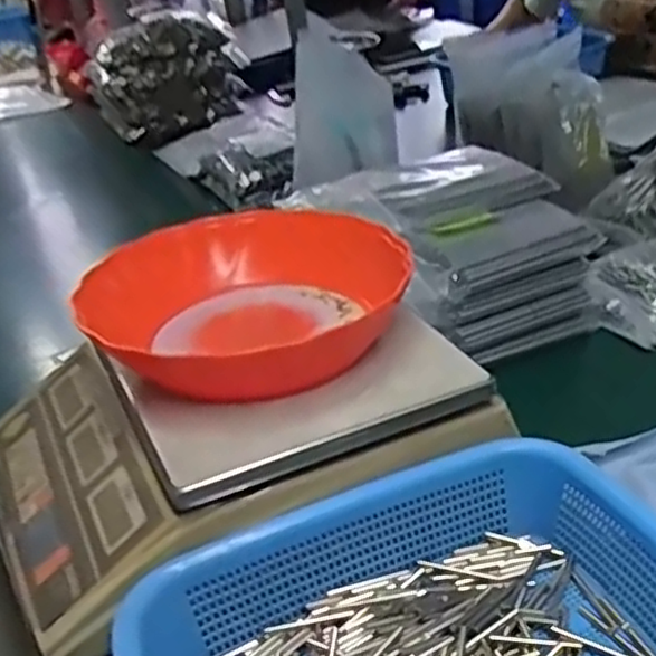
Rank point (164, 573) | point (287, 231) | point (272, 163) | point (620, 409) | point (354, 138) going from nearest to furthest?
point (164, 573) → point (287, 231) → point (620, 409) → point (354, 138) → point (272, 163)

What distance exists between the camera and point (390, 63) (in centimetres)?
159.9

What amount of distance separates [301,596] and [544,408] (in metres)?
0.362

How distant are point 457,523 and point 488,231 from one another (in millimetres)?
312

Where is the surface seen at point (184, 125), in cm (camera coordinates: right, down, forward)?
(-22.5, -31.6, 145.5)

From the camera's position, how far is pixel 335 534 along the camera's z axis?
44.9 cm

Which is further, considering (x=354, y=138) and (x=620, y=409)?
(x=354, y=138)

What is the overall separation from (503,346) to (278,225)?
228 mm

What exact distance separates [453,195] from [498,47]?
13.55 inches

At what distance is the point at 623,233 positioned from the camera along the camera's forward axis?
32.39 inches

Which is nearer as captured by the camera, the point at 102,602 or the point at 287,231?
the point at 102,602

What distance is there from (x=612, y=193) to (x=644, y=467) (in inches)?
17.88

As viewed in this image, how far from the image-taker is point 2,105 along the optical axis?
1.689 meters

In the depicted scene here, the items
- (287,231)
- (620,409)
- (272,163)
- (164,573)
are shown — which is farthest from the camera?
(272,163)

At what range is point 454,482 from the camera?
46.4cm

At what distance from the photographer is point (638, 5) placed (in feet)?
4.680

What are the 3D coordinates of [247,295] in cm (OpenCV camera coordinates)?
(-5.6, -1.8, 59.8)

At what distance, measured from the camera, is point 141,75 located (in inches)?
54.82

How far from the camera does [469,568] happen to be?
18.47 inches

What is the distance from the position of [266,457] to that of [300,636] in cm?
10.8

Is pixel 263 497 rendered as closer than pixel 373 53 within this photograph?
Yes

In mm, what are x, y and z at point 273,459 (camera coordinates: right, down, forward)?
(-30, 75, 433)

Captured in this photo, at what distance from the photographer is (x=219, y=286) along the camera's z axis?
1.998ft
